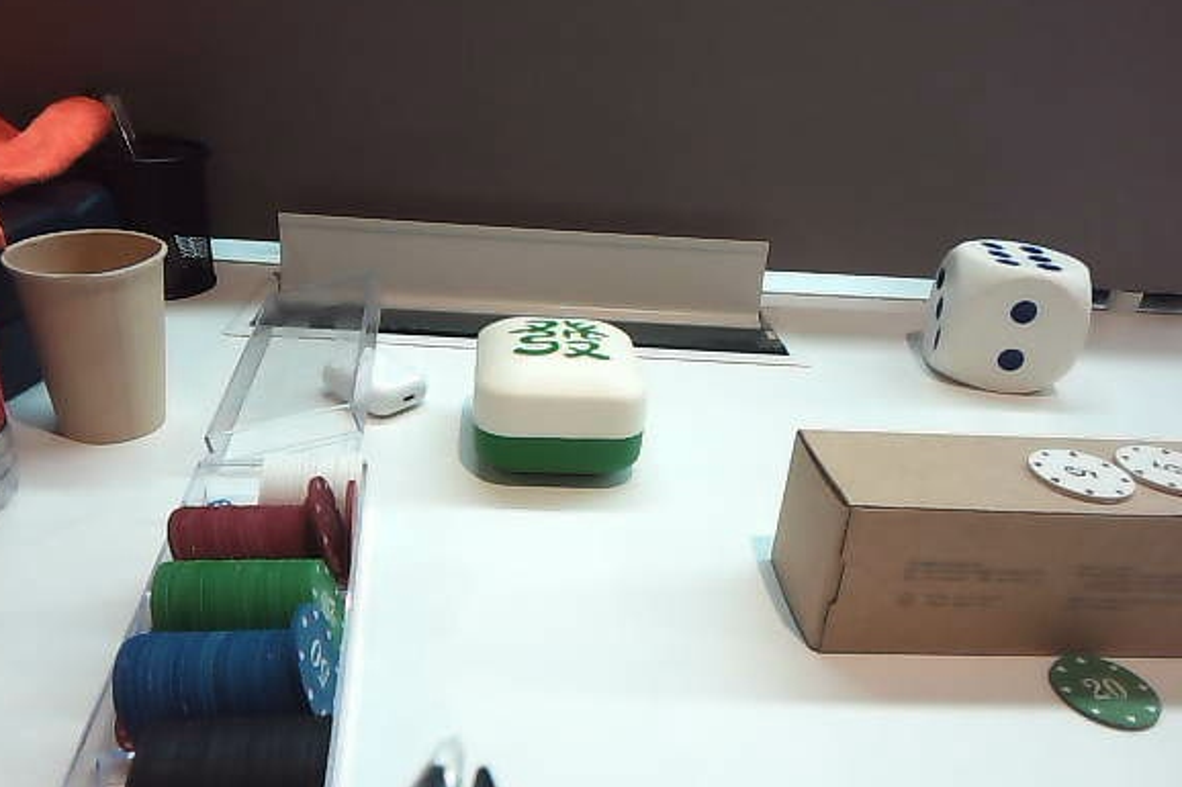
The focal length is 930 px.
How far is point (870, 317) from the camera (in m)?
0.727
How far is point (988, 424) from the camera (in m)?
0.568
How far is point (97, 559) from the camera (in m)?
0.391
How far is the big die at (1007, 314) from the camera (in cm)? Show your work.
True size ≈ 10.1 cm
Opposite edges: (989, 390), (1026, 243)
Apparent size = √((1026 - 989)² + (390 - 243)²) = 152 px
Distance = focal length × true size / apparent size = 930 × 10.1 / 152 = 61.8 cm
